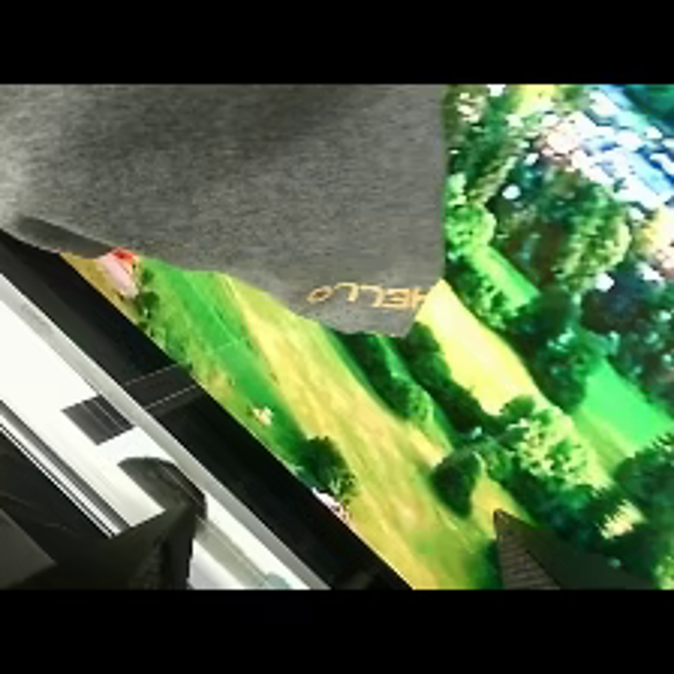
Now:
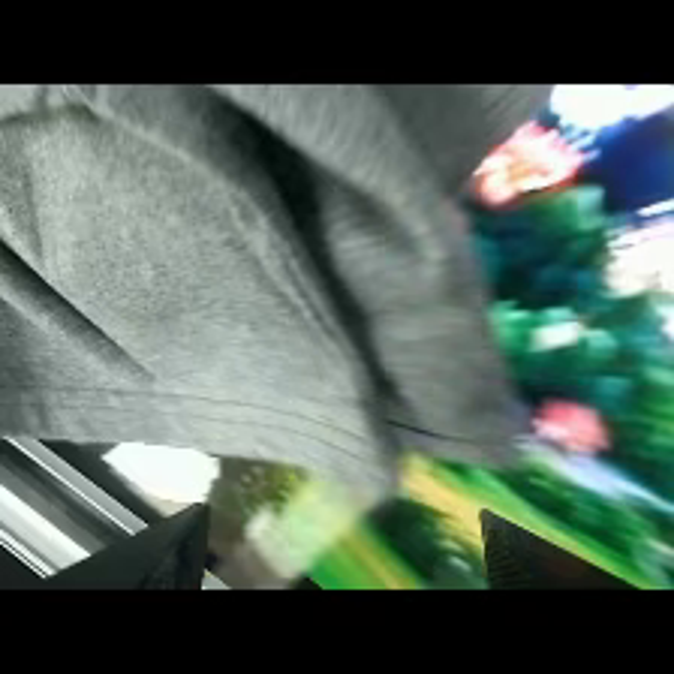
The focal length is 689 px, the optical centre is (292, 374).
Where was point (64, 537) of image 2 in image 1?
[218, 562]
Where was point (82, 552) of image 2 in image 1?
[232, 577]
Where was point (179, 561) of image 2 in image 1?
on the gripper
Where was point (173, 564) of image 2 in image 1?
on the gripper
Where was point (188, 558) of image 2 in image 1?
on the gripper
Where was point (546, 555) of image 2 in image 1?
on the gripper
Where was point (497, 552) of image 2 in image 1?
on the gripper
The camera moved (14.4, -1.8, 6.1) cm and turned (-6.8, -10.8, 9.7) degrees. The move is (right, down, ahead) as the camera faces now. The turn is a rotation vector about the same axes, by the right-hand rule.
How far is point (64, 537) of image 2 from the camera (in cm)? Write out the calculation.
Same point in image 1: (218, 562)
Lens distortion: small
Without the rotation = (218, 562) rotated by (6.8, 10.8, -9.7) degrees = (373, 475)
Disparity in x = 373 − 64 = 309 px
Pixels from centre = 373 − 292 = 81 px
Depth = (focal length × move right − pixels from centre × move ahead) / disparity = (689 × 14.4 − 81 × 6.1) / 309 = (9921.6 − 494.1) / 309 = 9427.5 / 309 = 30.5 cm
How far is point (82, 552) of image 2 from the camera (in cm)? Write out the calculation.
Same point in image 1: (232, 577)
Lens distortion: small
Without the rotation = (232, 577) rotated by (6.8, 10.8, -9.7) degrees = (389, 488)
Disparity in x = 389 − 82 = 307 px
Pixels from centre = 389 − 292 = 97 px
Depth = (focal length × move right − pixels from centre × move ahead) / disparity = (689 × 14.4 − 97 × 6.1) / 307 = (9921.6 − 591.7) / 307 = 9329.9 / 307 = 30.4 cm
